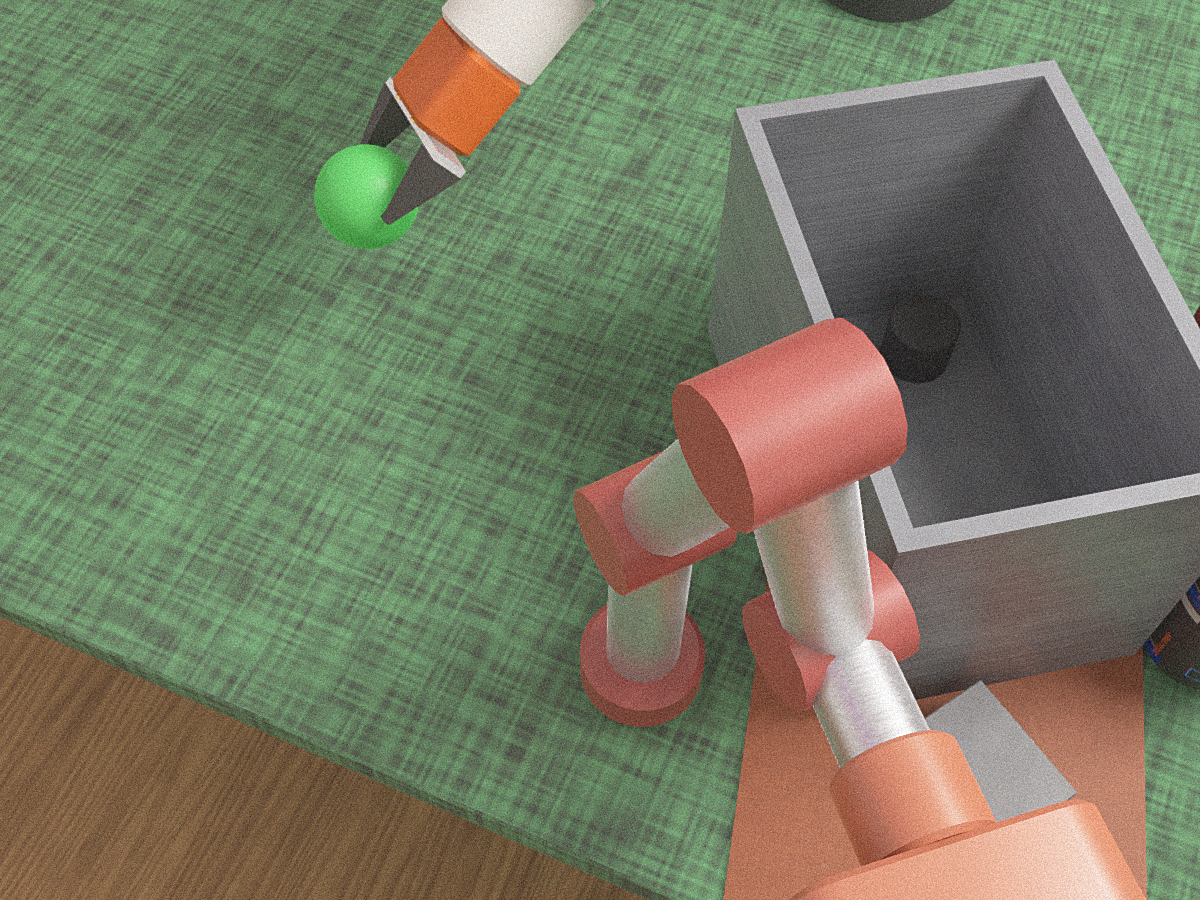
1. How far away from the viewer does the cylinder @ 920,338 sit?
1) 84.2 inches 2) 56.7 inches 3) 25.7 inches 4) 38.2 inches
4
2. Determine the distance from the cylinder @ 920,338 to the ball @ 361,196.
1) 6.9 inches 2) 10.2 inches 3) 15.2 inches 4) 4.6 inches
3
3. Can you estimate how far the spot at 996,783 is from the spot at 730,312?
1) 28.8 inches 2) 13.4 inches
2
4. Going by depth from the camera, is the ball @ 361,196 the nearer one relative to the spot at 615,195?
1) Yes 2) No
1
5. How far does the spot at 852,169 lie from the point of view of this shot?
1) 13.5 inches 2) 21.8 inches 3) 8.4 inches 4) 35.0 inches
4
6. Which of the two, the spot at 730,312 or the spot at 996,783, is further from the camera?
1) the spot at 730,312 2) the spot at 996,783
1
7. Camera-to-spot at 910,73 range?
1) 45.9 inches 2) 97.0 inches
1
